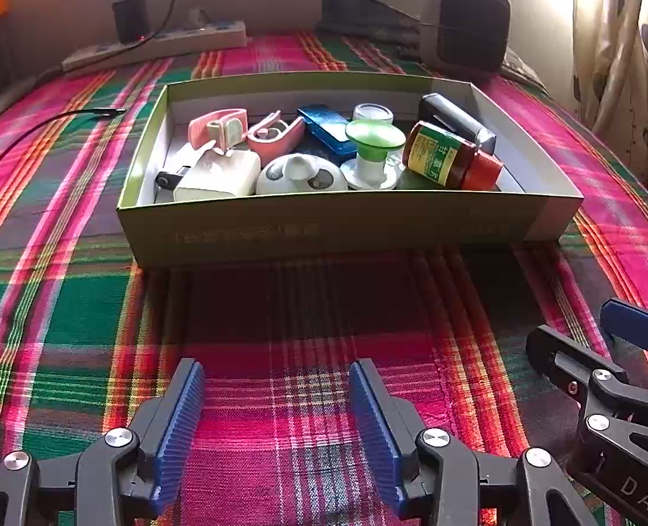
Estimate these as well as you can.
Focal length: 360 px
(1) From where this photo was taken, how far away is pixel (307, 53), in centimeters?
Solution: 39
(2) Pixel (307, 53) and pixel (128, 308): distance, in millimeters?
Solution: 378
